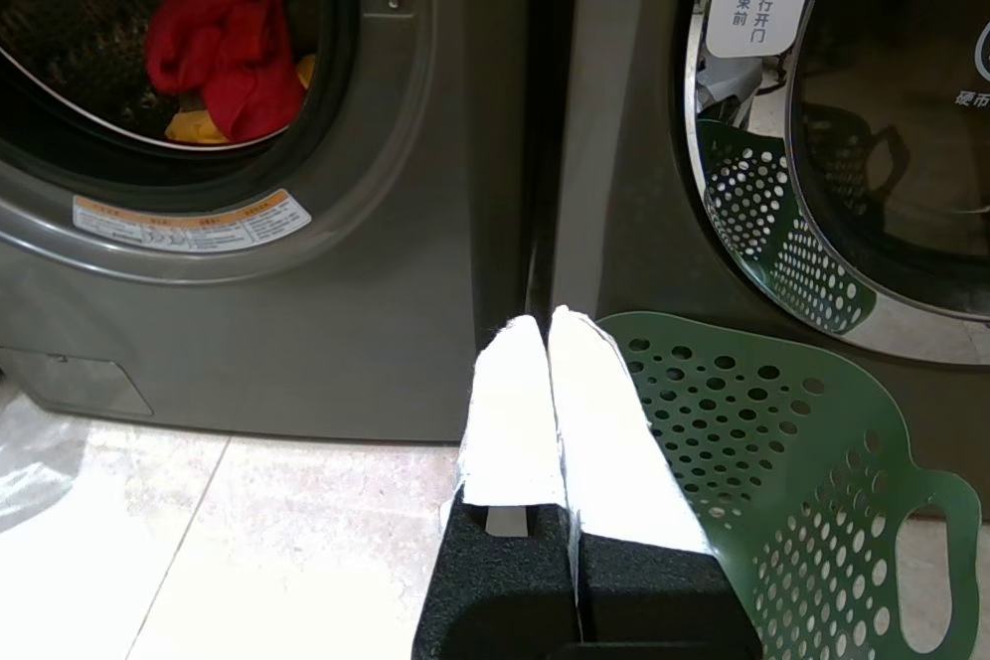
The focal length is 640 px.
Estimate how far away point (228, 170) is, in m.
0.612
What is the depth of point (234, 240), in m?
0.626
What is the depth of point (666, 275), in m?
0.553
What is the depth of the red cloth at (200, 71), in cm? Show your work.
Real size ≈ 15.1 cm
Opposite edges: (147, 71), (295, 71)
Size in pixels = 295 - 147 = 148 px
Depth = focal length × real size / size in pixels = 640 × 15.1 / 148 = 65.3 cm
